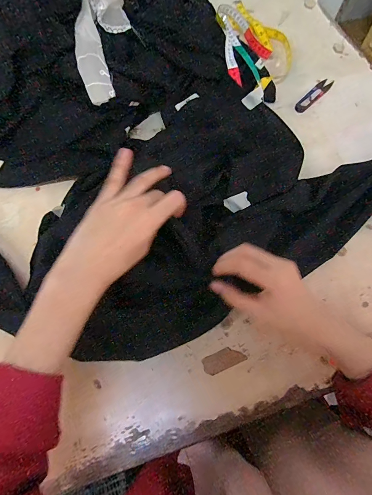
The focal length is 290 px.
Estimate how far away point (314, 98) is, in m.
0.559
